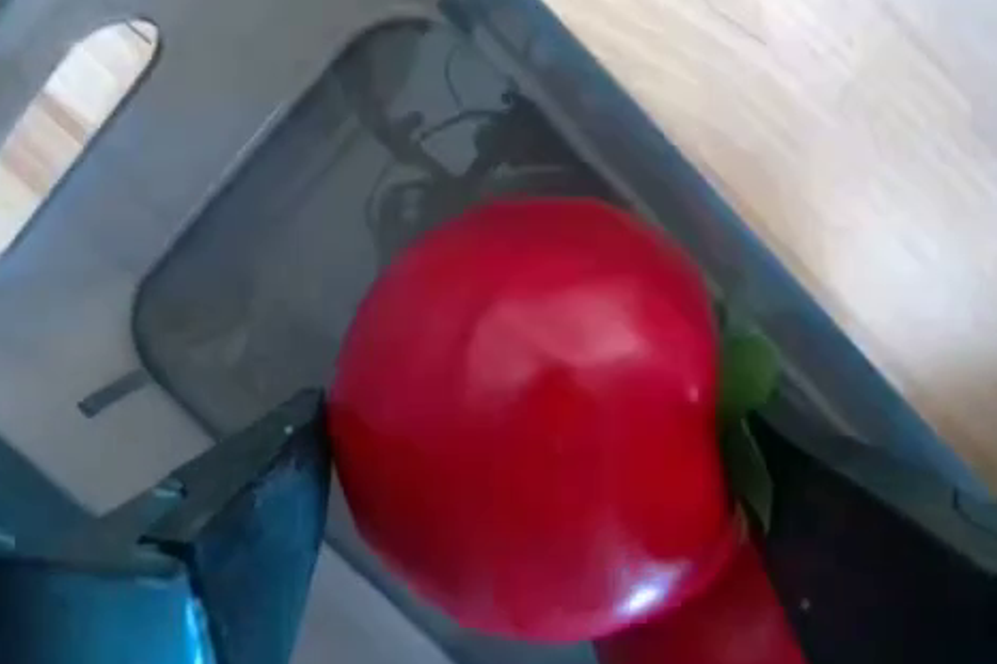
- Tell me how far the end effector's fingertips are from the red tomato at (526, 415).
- 23 millimeters
